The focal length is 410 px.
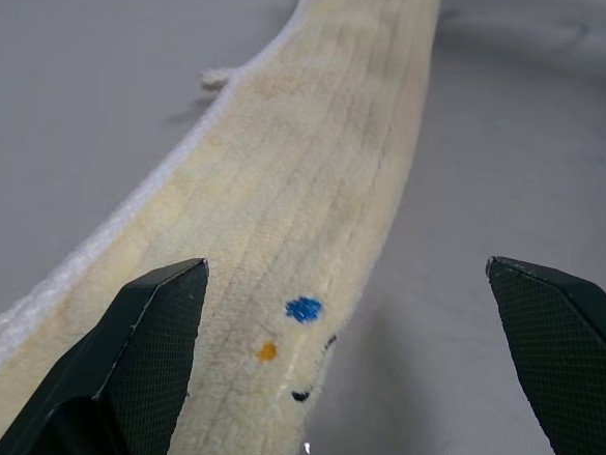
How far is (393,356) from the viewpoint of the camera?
0.14m

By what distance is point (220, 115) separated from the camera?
195mm

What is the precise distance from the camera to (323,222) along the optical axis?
157mm

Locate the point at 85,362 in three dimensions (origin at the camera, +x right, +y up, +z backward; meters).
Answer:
(-0.033, -0.020, -0.061)

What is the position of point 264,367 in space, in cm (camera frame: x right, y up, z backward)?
(-1.1, -4.1, -11.9)

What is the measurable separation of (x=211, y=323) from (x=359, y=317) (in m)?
0.05

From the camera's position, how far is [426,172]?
19.9 centimetres

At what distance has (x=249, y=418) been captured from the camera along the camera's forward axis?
0.11 meters

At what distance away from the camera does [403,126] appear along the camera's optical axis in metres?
0.21

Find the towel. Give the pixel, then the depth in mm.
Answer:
[312,193], 164 mm

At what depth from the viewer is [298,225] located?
153 mm

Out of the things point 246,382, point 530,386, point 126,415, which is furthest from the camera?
point 246,382

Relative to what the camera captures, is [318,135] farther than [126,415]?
Yes

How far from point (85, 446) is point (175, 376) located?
0.02 m

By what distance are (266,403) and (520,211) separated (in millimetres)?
141

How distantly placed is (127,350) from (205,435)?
56mm

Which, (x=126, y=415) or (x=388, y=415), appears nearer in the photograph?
(x=126, y=415)

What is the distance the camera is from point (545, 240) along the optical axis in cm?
17.1
